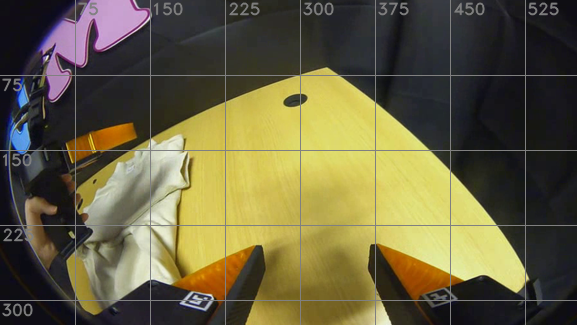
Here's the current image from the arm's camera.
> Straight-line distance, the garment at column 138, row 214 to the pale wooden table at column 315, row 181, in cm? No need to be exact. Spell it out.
thirty-four centimetres
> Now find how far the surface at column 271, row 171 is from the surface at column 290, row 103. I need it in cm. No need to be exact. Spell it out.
twenty centimetres
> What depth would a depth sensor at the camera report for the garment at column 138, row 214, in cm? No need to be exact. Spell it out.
thirty centimetres
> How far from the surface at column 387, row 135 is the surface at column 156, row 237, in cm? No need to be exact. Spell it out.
forty centimetres
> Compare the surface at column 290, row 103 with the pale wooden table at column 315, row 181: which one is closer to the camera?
the pale wooden table at column 315, row 181
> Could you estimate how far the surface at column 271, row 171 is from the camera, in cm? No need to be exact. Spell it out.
thirty-two centimetres
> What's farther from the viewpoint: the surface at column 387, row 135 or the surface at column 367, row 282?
the surface at column 387, row 135
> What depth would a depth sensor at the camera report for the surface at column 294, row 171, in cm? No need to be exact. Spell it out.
thirty centimetres
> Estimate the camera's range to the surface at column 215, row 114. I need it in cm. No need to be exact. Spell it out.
fifty-one centimetres
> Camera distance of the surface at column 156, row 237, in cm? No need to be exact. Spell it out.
twenty-four centimetres
